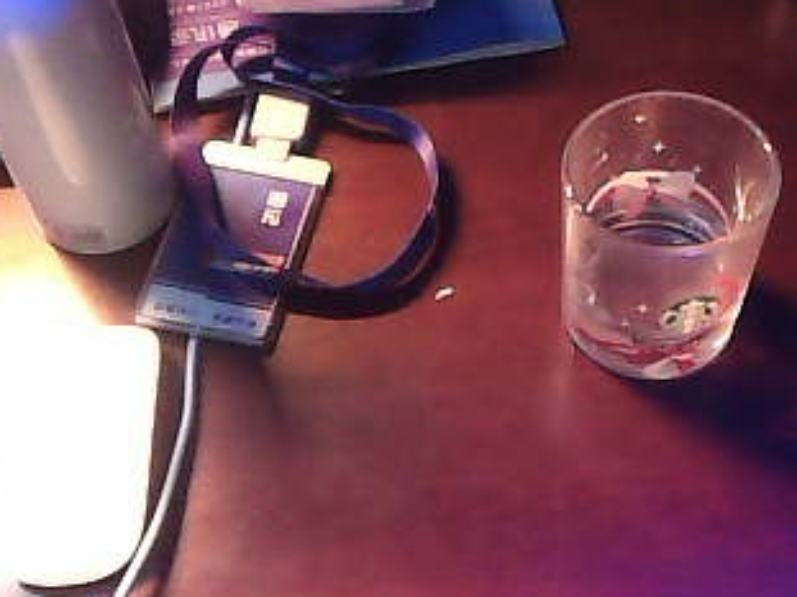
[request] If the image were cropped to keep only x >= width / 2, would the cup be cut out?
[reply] no
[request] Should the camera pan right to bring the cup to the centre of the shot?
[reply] yes
